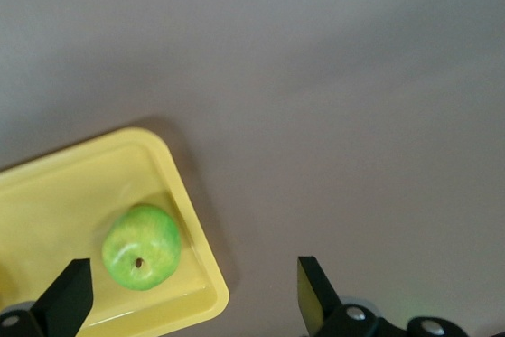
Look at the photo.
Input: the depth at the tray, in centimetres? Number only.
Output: 38.5
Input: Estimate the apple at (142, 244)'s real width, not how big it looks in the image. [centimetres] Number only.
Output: 7.8
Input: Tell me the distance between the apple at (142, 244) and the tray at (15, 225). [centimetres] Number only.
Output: 16.1
